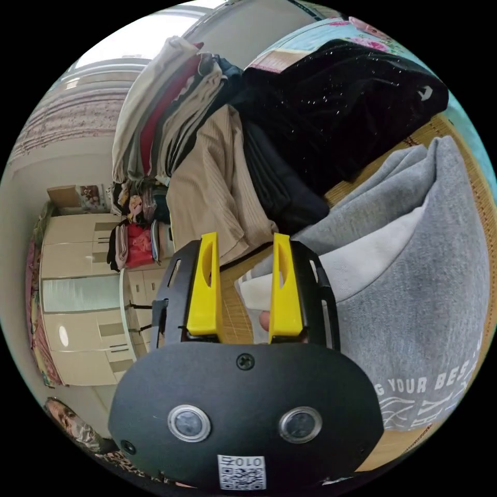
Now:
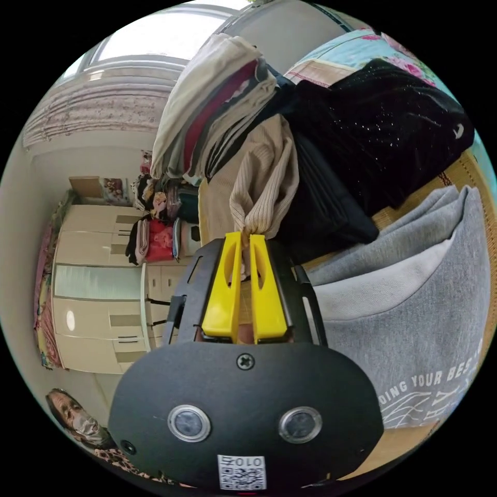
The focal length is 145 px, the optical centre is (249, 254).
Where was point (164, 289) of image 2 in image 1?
[149, 293]
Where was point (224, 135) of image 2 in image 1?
[179, 132]
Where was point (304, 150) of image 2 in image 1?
[251, 136]
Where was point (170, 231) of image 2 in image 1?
[148, 234]
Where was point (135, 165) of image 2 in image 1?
[110, 170]
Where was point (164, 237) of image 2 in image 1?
[142, 240]
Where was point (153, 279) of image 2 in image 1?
[136, 284]
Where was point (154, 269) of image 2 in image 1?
[135, 275]
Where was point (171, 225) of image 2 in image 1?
[149, 228]
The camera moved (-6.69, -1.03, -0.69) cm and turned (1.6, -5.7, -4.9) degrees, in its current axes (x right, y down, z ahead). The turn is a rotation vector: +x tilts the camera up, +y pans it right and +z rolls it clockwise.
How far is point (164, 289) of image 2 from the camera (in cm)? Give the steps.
Same point in image 1: (149, 293)
Lens distortion: too large to triangulate
Depth by eye: about 164.6 cm
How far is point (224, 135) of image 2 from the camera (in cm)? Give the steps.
Same point in image 1: (179, 132)
Lens distortion: too large to triangulate
Depth by eye: about 32.6 cm
